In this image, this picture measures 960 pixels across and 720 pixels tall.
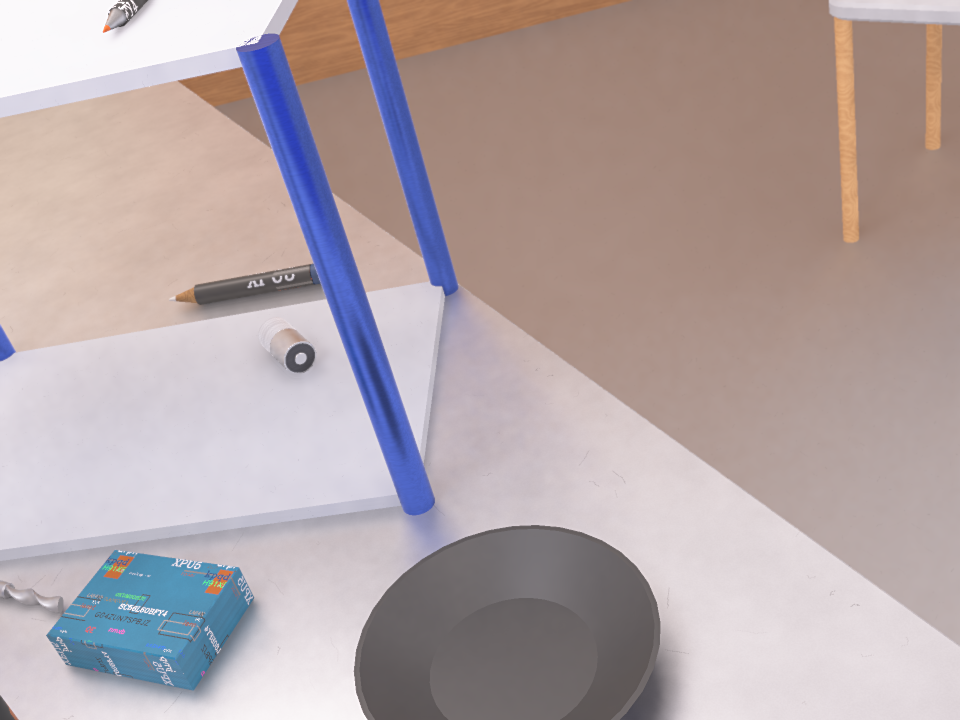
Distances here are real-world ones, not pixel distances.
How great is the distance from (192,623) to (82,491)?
199 mm

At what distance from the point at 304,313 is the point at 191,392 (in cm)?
11.3

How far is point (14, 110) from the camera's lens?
54.4 centimetres

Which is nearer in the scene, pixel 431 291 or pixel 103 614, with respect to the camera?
pixel 103 614

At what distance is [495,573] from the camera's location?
0.608 m

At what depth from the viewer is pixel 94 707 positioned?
0.611 m

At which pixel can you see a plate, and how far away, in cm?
(511, 632), 58.2 cm

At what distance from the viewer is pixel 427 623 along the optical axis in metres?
0.593

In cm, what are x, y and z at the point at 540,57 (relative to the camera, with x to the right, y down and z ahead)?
(17.4, -87.1, 319.3)

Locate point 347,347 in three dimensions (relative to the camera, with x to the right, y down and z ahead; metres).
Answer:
(-0.073, -0.007, 0.609)

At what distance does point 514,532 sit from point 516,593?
0.033 metres

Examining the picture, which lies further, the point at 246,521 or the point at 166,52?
the point at 246,521

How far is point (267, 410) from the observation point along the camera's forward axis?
78.9 cm

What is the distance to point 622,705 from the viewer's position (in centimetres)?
50.7

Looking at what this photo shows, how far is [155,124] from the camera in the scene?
1360mm

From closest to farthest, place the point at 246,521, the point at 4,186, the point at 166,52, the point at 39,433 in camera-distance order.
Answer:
the point at 166,52 < the point at 246,521 < the point at 39,433 < the point at 4,186

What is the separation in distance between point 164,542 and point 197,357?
0.199 m

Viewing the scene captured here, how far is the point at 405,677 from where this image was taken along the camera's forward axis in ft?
1.857
